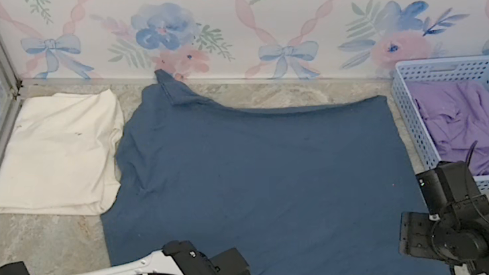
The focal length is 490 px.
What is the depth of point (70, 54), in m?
1.21
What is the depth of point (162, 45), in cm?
118.5
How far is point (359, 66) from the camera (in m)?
1.24
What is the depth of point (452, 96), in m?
1.15
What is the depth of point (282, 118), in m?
1.16
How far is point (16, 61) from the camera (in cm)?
122.9
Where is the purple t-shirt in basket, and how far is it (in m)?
(459, 117), 1.131 m
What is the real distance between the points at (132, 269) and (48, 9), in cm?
76.4
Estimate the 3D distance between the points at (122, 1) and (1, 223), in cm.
52.9
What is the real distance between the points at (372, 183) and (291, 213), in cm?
19.0
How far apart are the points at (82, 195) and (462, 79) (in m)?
0.93
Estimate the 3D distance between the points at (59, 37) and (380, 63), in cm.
78.0
